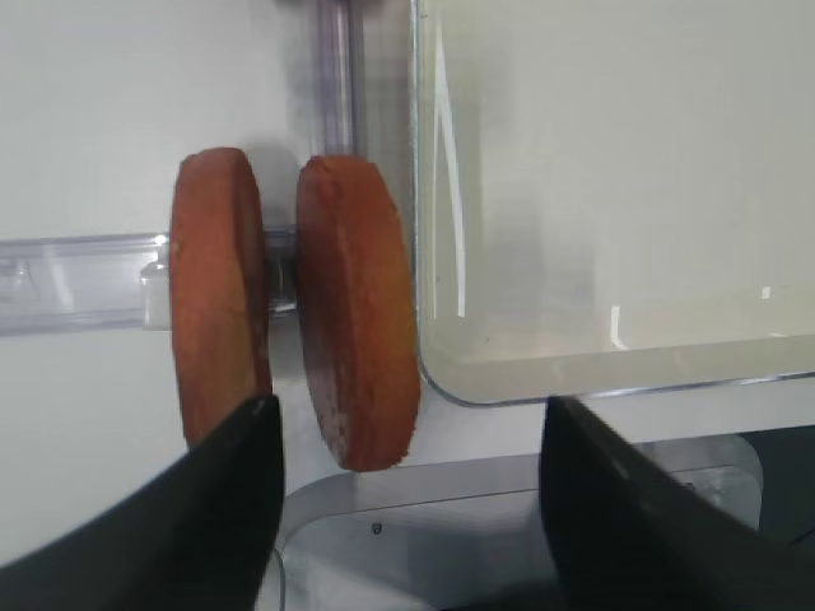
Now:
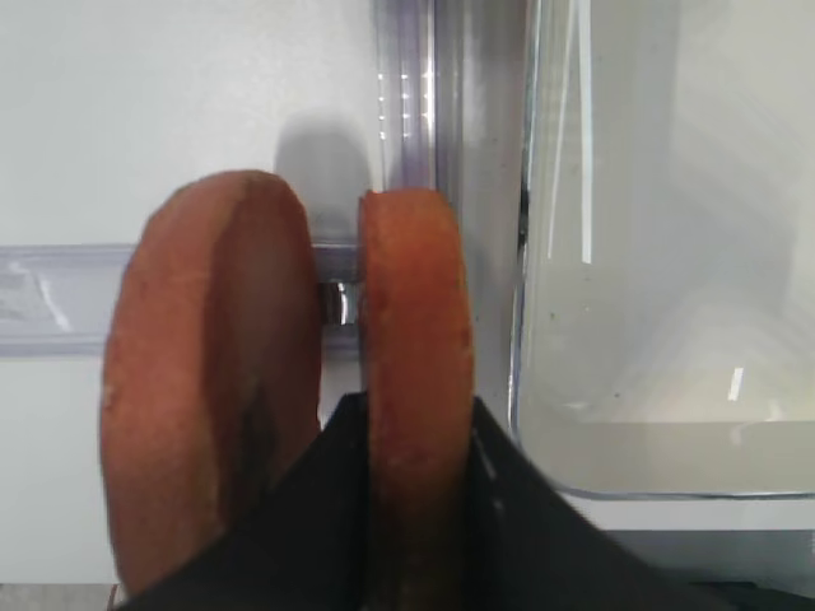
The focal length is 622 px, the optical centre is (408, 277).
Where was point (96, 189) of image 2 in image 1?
[86, 189]
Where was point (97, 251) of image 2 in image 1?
[83, 239]
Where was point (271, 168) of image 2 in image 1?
hidden
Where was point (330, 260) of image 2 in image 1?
[271, 240]
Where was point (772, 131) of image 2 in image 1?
[564, 144]
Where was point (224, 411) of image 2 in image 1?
[244, 266]
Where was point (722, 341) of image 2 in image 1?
[553, 292]
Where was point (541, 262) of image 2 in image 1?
[426, 238]
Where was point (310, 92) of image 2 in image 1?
[257, 116]
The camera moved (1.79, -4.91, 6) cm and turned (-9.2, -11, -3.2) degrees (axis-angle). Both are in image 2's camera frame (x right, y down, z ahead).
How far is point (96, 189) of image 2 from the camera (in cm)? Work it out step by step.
In image 1: (86, 189)
Lens distortion: small
Without the rotation = (86, 189) rotated by (9.2, 11, 3.2) degrees = (224, 80)
Shift in x = 224 - 96 = 128 px
Pixels from centre = 224 - 408 = -184 px
Depth = (focal length * move right - pixels from centre * move ahead) / shift = (622 * 1.79 - (-184) * 6) / 128 = (1113.38 - (-1104)) / 128 = 2217.38 / 128 = 17.3 cm
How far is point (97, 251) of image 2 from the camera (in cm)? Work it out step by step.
In image 1: (83, 239)
Lens distortion: small
Without the rotation = (83, 239) rotated by (9.2, 11, 3.2) degrees = (222, 129)
Shift in x = 222 - 97 = 125 px
Pixels from centre = 222 - 408 = -186 px
Depth = (focal length * move right - pixels from centre * move ahead) / shift = (622 * 1.79 - (-186) * 6) / 125 = (1113.38 - (-1116)) / 125 = 2229.38 / 125 = 17.8 cm
